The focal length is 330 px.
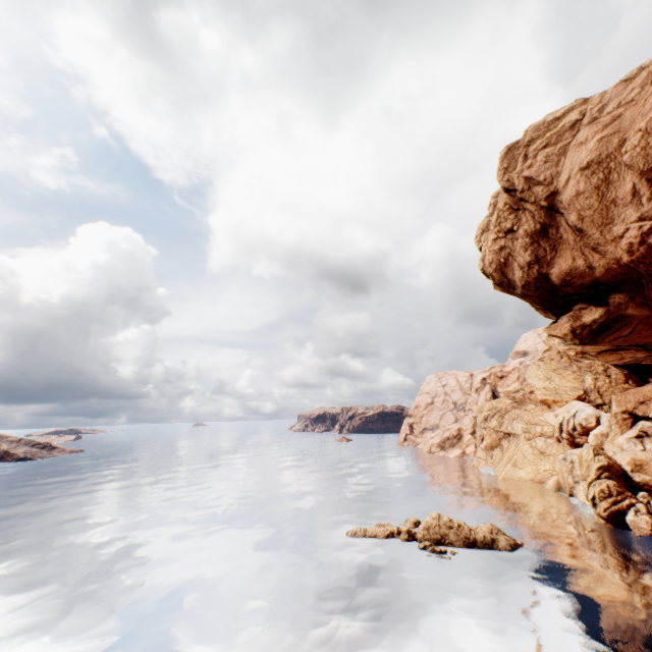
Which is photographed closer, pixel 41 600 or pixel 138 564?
pixel 41 600

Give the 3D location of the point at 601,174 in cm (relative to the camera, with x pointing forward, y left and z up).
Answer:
(1681, -1421, 780)

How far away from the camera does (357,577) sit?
1077 inches

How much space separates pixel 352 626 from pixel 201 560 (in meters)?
17.2

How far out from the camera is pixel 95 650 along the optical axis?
1964 cm

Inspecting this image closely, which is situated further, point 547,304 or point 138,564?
point 138,564

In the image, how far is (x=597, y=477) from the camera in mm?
38906

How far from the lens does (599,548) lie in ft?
103

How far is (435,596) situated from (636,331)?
896 inches

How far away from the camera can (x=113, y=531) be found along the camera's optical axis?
1563 inches

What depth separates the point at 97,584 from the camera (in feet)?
89.6

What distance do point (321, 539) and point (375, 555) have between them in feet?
22.7

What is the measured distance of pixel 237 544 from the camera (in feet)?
114

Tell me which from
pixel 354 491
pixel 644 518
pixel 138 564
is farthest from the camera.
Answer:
pixel 354 491

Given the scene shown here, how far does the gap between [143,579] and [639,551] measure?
45207 millimetres

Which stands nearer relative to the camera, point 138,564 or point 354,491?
point 138,564

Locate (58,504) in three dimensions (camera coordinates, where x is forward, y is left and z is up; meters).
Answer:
(52.22, 42.84, -28.64)

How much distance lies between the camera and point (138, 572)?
96.0 ft

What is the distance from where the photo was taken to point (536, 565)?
28.5 meters

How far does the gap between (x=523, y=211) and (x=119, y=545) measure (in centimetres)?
4967

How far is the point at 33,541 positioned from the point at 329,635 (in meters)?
37.8

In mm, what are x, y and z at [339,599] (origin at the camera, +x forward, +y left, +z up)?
(24234, -1022, -20334)

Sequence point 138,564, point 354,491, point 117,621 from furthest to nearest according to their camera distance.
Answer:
point 354,491 > point 138,564 > point 117,621
